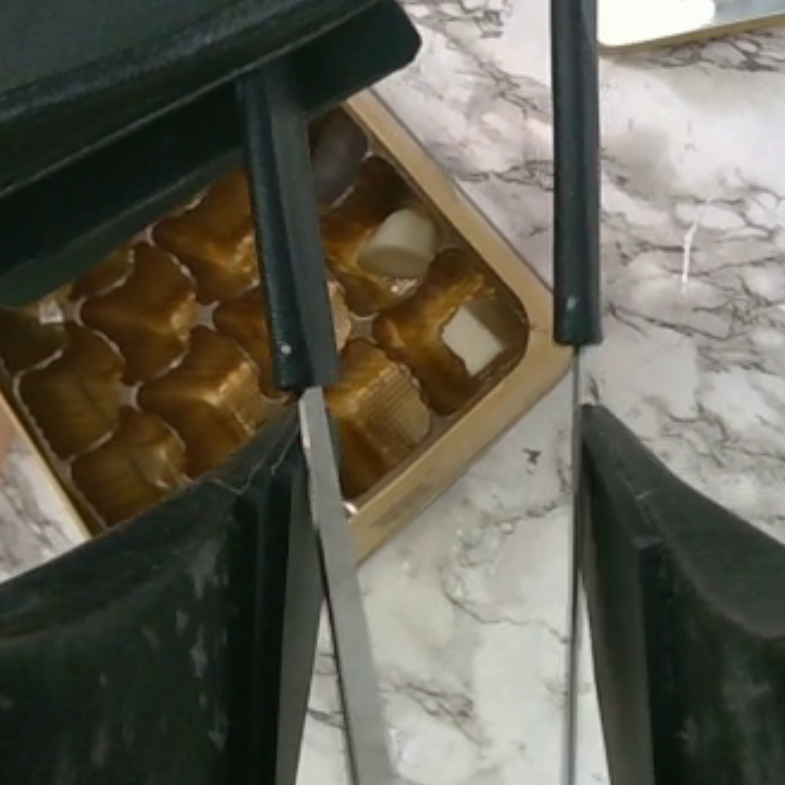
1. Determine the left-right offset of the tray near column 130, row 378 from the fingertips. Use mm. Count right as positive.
-126
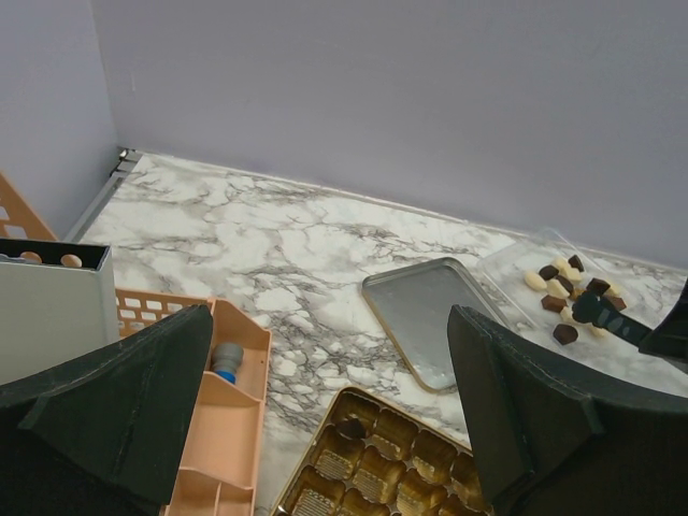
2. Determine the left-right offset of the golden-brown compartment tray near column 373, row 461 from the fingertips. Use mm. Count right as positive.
+32
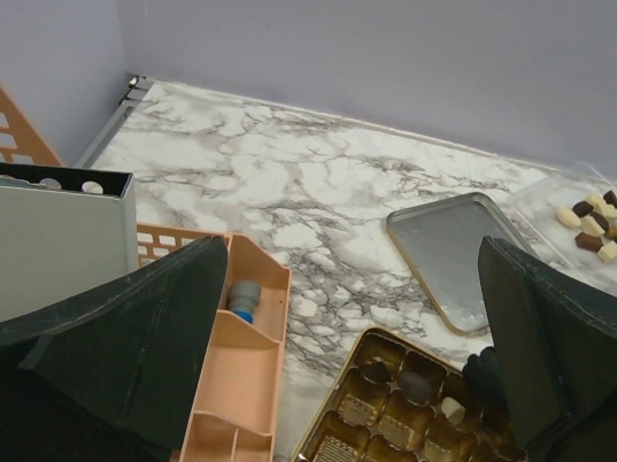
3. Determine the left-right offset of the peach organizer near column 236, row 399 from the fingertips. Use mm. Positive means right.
-111
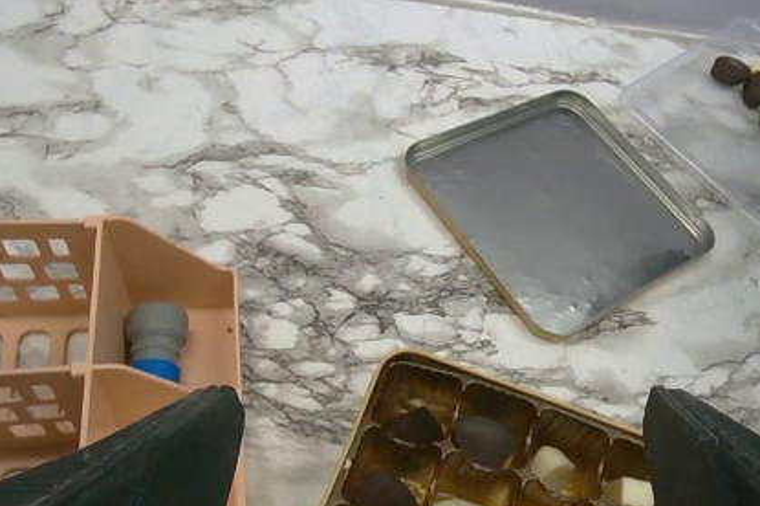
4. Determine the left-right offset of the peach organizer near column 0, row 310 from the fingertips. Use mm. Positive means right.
-253
